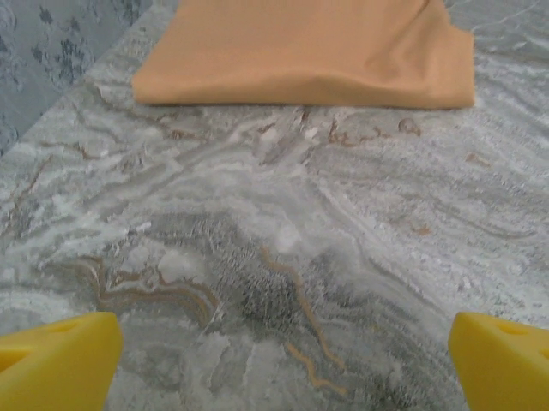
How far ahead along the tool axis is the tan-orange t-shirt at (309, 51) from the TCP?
~15.6 cm

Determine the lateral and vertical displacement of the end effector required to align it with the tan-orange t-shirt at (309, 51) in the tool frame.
Right by 1.5 cm, then up by 6.9 cm

